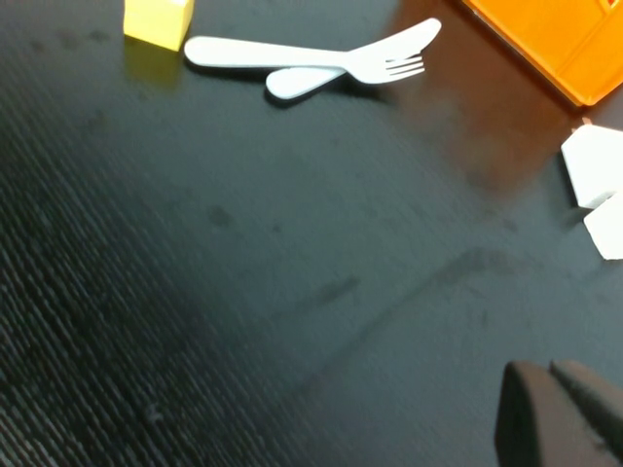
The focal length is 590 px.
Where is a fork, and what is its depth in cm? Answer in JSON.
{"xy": [293, 54], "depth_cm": 39.8}
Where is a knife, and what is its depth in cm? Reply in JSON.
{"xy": [303, 82], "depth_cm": 39.4}
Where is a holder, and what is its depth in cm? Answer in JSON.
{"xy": [555, 40], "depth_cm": 46.1}
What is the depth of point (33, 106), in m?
0.326
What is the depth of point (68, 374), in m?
0.262
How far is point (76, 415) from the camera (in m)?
0.255
